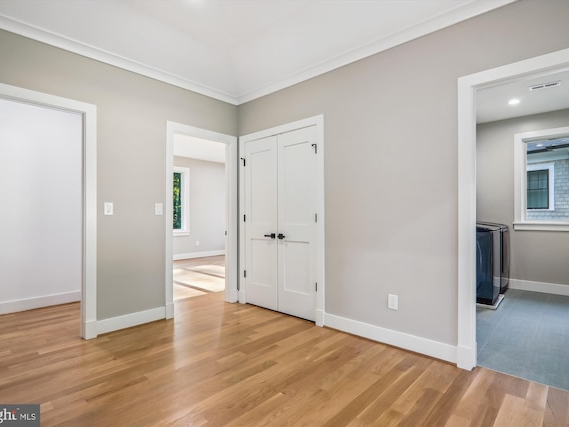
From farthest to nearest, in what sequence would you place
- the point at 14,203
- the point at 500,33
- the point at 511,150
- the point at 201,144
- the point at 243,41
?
the point at 201,144 → the point at 511,150 → the point at 14,203 → the point at 243,41 → the point at 500,33

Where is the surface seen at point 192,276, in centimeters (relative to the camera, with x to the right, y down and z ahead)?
(-181, 124, 611)

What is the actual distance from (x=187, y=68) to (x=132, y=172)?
1.34m

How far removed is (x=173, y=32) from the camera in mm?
3098

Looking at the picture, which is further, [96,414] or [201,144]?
[201,144]

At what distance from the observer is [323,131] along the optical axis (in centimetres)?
329

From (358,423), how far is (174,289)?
3.91 meters

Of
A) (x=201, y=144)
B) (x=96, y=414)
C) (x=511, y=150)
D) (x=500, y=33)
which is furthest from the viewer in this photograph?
(x=201, y=144)

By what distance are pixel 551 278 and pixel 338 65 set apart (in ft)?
14.3

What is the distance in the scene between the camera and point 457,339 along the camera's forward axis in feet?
7.84

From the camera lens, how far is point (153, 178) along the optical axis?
11.4ft

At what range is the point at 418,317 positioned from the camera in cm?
261

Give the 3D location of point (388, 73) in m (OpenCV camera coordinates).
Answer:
(0.95, -1.28, 2.80)

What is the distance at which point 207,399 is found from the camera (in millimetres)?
1964

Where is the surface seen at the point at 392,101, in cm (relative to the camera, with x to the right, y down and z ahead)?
(98, -102, 277)

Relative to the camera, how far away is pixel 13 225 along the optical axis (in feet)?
12.8

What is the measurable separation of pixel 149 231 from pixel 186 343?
4.27ft

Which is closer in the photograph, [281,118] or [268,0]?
[268,0]

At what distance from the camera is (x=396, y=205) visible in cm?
274

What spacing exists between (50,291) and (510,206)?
6.81 metres

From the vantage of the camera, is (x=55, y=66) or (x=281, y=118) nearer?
(x=55, y=66)

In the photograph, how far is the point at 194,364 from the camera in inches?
96.1

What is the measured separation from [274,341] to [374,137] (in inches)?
84.1
